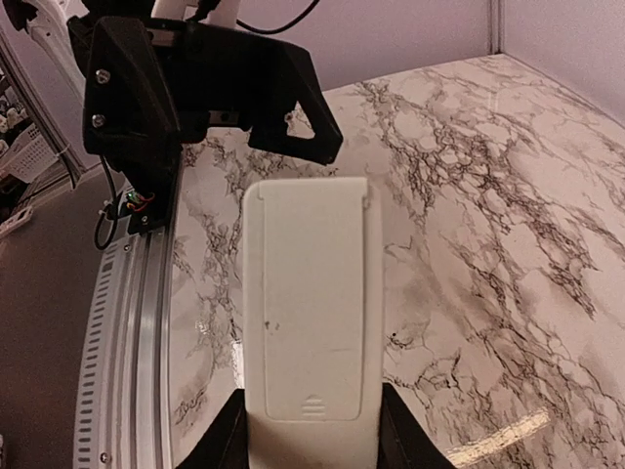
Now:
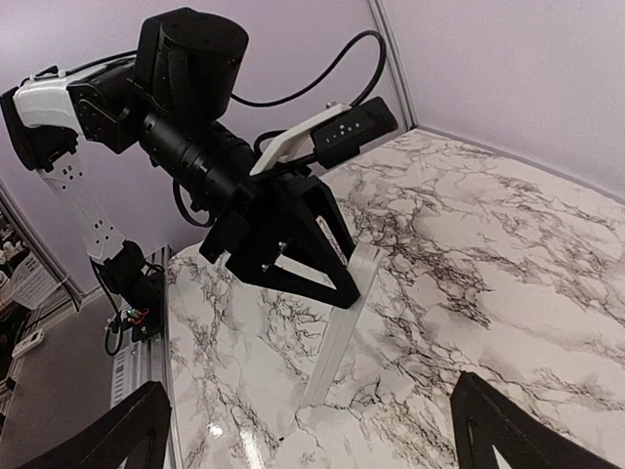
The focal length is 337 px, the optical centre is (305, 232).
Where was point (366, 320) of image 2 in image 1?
[447, 266]
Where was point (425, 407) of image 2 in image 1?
[511, 407]
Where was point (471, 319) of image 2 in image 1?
[574, 301]
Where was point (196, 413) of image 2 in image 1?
[197, 349]
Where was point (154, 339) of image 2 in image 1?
[156, 233]
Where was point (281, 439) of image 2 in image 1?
hidden
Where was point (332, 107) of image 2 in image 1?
moved
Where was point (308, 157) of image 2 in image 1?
moved
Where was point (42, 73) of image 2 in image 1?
out of view
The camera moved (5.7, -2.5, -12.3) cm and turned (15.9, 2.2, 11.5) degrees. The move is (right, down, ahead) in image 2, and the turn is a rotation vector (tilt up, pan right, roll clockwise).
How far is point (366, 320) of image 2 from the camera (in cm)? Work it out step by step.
Same point in image 1: (447, 266)
Lens distortion: too large to triangulate
Depth by eye ≈ 40.5 cm
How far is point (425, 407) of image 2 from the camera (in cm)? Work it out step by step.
Same point in image 1: (511, 407)
Lens distortion: too large to triangulate
Depth by eye ≈ 28.5 cm
